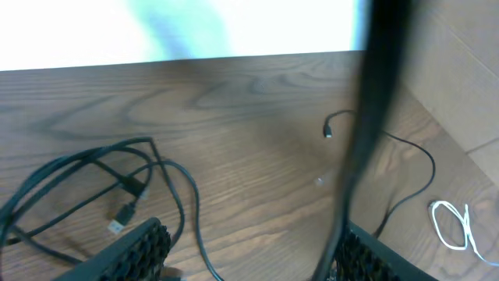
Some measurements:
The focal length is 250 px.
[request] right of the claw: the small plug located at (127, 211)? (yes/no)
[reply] no
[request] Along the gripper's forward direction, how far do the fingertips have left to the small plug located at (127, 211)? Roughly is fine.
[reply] approximately 160 mm
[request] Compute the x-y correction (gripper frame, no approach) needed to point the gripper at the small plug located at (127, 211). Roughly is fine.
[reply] left 147 mm, down 135 mm
